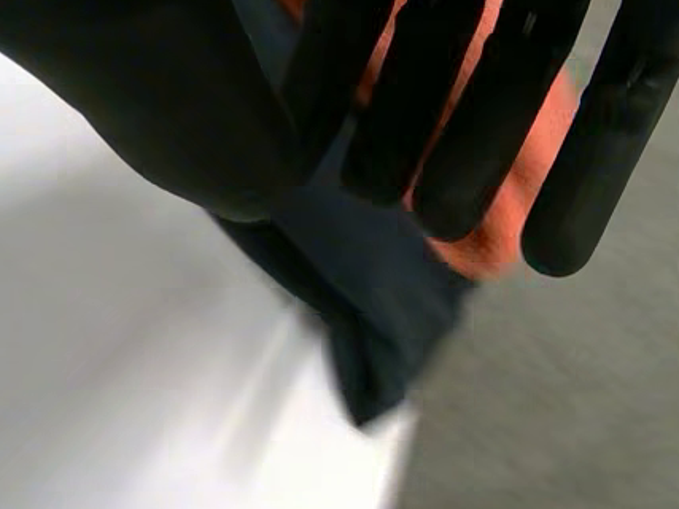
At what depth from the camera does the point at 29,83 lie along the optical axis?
0.21 meters

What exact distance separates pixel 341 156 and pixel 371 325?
2.65 inches

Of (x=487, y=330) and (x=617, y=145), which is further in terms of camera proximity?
(x=487, y=330)

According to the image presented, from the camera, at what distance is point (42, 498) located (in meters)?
0.16

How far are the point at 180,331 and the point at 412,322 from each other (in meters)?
0.10

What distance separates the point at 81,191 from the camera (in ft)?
0.70

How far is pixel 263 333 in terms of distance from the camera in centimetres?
25.0

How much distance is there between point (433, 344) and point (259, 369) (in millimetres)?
84

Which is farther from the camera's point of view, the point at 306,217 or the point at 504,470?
the point at 504,470

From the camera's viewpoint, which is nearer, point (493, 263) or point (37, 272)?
point (37, 272)

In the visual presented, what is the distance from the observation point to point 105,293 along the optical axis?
20.3cm

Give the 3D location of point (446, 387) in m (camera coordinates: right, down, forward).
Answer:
(0.157, 0.195, 0.912)

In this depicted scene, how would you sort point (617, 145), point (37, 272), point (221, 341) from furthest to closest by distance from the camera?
point (221, 341) → point (37, 272) → point (617, 145)

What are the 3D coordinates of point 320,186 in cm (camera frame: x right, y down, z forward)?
(-0.7, -2.6, 24.1)

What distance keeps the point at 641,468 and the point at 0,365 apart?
923 mm

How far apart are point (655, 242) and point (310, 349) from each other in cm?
56.7

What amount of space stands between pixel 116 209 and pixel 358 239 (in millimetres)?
89

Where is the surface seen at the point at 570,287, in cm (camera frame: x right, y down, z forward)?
(28.3, 4.0, 75.7)

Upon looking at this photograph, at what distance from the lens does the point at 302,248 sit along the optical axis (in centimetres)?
24.0

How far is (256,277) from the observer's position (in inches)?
10.19

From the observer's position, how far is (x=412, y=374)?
26.1cm

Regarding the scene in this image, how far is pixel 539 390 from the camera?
85.7 cm

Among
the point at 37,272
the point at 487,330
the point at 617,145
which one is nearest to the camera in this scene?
the point at 617,145
